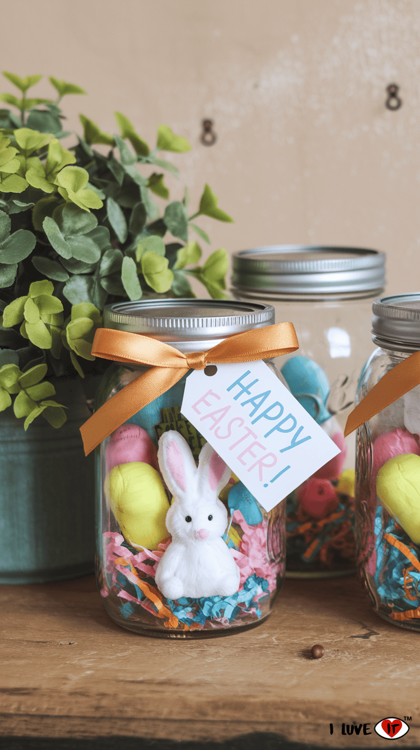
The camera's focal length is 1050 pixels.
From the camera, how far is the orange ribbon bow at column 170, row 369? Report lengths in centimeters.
Approximately 42.2 centimeters.
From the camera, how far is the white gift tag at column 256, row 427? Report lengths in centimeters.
Approximately 43.0 centimeters.
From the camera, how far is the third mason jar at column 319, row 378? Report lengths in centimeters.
Approximately 48.8 centimeters.
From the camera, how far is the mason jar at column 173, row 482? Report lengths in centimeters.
Approximately 42.2 centimeters.
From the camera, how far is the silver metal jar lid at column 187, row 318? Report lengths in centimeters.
Approximately 42.1 centimeters.
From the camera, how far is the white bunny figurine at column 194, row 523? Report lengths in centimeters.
Approximately 42.0 centimeters.
